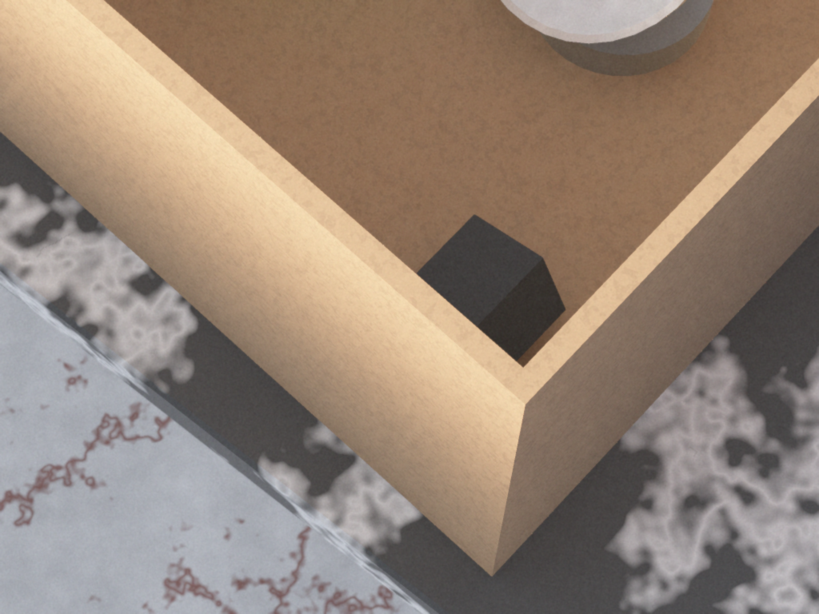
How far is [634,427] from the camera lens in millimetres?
828

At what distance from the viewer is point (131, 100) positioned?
2.196 ft

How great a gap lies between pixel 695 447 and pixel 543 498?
0.266ft

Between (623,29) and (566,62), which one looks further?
(566,62)

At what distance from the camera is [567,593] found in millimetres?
808

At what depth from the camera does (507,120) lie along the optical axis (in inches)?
33.92

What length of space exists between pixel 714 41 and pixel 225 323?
0.217m

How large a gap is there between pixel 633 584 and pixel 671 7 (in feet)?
0.669

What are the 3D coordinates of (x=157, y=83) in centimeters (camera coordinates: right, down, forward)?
(-6.9, -6.2, 63.2)

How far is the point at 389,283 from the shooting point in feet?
2.005

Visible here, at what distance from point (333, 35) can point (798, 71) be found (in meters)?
0.177

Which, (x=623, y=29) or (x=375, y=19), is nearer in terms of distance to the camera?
(x=623, y=29)

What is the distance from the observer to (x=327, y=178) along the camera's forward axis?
0.854 metres

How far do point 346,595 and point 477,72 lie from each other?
69.6cm

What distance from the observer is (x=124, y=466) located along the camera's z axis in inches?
60.18

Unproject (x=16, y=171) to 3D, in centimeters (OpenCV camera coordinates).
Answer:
(-14.7, -5.1, 85.8)

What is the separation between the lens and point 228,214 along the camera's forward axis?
68.8 centimetres

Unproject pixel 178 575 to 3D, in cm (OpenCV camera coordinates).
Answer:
(-15.1, 17.6, 150.6)

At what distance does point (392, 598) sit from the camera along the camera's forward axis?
1.502 meters

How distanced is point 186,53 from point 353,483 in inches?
7.03
